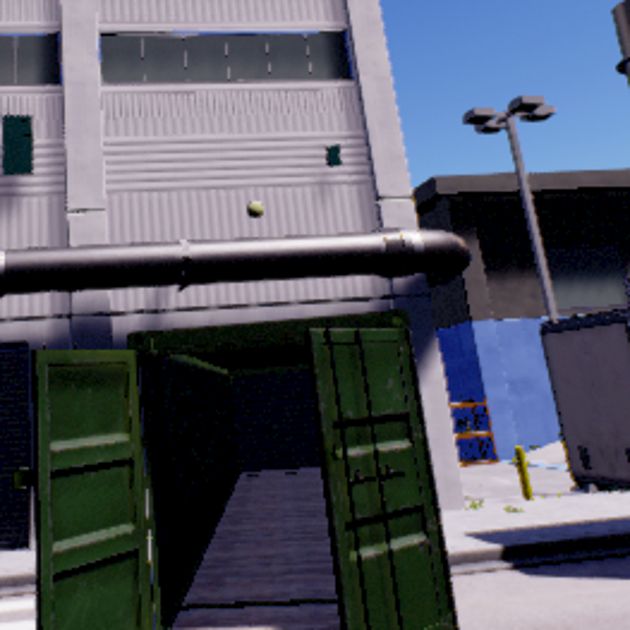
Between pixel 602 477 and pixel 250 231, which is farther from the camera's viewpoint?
pixel 250 231

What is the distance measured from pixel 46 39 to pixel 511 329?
21831mm

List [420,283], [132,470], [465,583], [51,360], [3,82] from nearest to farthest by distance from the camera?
[51,360]
[132,470]
[465,583]
[3,82]
[420,283]

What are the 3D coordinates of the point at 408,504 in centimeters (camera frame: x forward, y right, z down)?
(552, 54, 115)

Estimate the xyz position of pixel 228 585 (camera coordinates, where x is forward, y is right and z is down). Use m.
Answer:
(7.17, -0.80, 2.23)

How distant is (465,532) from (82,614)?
13.0 m

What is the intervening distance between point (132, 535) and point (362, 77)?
1740 cm

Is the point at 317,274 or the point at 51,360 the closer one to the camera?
the point at 51,360

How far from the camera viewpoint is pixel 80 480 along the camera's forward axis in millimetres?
5041

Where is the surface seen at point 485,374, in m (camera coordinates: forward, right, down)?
(31.90, 6.12, 1.88)

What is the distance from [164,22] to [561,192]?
20620 mm

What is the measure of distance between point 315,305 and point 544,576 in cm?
767

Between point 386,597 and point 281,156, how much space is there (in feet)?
52.0

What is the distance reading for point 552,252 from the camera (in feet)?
112

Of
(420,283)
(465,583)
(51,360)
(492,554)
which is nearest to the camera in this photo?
(51,360)

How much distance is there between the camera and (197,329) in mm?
5717

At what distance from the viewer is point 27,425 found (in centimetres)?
1730

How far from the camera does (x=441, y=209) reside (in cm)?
3292

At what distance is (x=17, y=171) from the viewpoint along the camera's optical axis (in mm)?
17563

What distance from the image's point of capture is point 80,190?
18003 mm

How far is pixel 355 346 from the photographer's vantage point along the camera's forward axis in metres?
5.37

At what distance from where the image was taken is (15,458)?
1747 centimetres

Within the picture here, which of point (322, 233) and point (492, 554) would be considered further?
point (322, 233)
